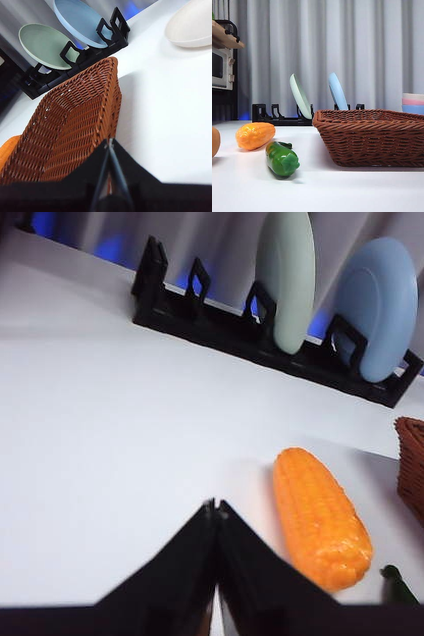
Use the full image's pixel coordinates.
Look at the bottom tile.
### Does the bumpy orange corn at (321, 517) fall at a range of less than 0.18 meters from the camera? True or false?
False.

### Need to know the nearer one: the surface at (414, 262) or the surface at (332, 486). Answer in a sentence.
Pretty sure it's the surface at (332, 486).

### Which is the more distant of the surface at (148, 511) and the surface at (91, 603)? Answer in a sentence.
The surface at (148, 511) is the more distant one.

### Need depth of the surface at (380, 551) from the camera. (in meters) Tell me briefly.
Maybe 0.365 meters.

